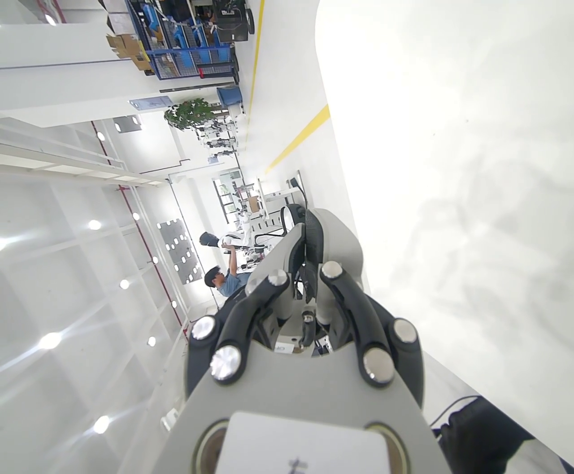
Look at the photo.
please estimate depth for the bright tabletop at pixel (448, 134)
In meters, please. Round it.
0.2
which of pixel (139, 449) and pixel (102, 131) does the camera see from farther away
pixel (102, 131)
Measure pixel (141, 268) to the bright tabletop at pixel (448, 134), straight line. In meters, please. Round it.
6.7
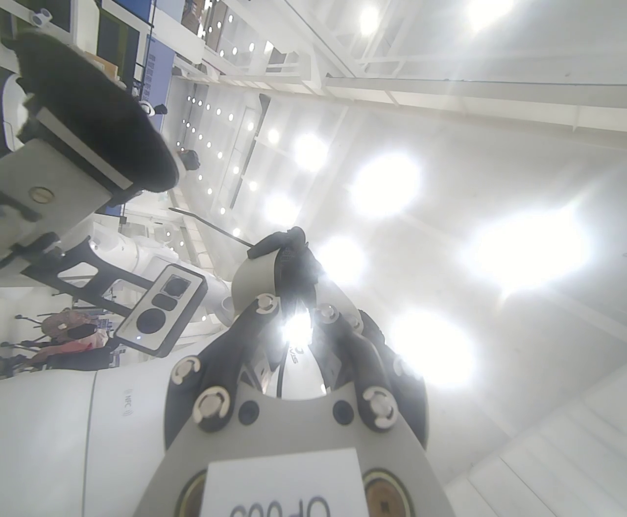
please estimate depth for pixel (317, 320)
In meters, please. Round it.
0.1
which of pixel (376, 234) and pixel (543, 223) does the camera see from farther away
pixel (376, 234)
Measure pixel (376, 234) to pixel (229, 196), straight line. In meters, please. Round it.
4.3
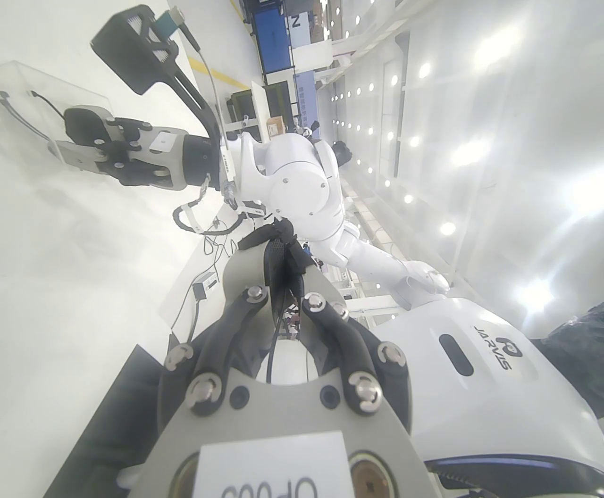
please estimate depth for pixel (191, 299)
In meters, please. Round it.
1.5
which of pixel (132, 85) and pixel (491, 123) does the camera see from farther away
pixel (491, 123)
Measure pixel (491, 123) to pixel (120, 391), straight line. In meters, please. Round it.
5.0
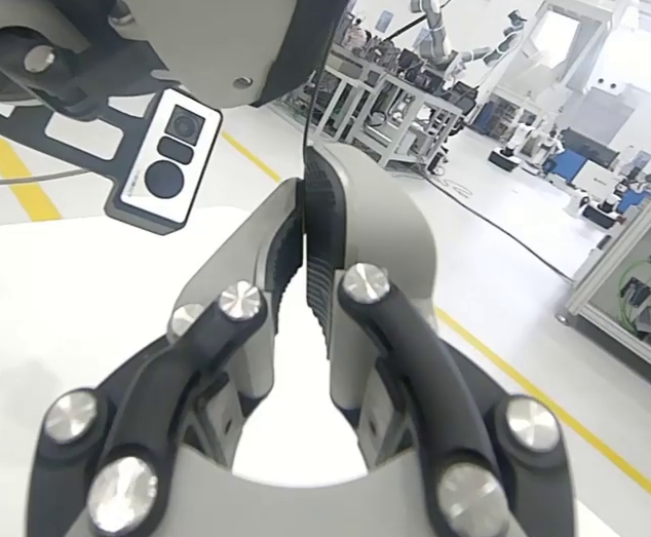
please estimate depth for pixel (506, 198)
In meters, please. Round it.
5.3
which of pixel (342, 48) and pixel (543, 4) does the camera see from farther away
pixel (543, 4)
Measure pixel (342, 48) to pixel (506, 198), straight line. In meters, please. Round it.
2.7
